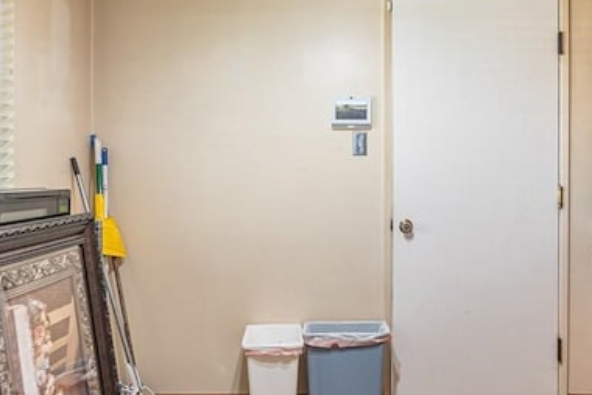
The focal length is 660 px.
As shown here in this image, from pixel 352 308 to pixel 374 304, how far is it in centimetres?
11

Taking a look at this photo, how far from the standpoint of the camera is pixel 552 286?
10.5 ft

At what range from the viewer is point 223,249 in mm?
3362

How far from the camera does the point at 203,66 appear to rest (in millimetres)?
3329

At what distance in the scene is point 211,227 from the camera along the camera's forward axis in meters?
3.36

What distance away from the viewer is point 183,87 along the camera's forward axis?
3347 millimetres

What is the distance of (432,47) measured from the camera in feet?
10.4

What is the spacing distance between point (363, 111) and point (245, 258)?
0.95 m

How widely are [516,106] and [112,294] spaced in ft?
7.19

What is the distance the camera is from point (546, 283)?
319 cm

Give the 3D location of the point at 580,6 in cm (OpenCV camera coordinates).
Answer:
(143, -96, 313)

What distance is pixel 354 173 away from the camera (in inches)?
129

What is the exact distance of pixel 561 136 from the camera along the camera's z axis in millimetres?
3157

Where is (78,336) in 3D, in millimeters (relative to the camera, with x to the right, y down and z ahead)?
(-655, 422, 2106)

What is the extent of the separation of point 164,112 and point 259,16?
677 mm

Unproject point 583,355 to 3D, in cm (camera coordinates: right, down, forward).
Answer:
(145, 80, 322)

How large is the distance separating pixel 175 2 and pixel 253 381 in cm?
188

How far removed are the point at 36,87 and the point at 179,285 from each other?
45.7 inches
